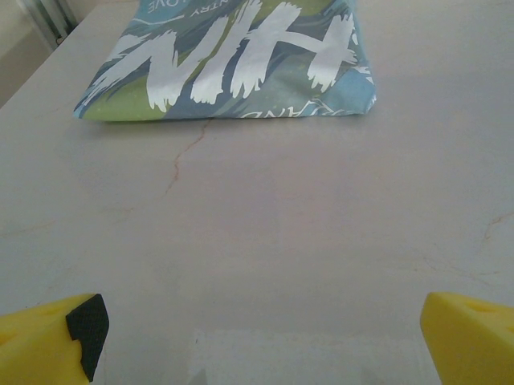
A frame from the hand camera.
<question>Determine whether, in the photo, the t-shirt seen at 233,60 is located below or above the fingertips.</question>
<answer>above</answer>
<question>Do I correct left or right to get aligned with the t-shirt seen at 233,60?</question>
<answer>left</answer>
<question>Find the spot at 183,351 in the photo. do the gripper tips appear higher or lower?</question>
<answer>higher</answer>
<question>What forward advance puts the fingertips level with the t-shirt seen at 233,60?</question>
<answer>16.0 centimeters</answer>
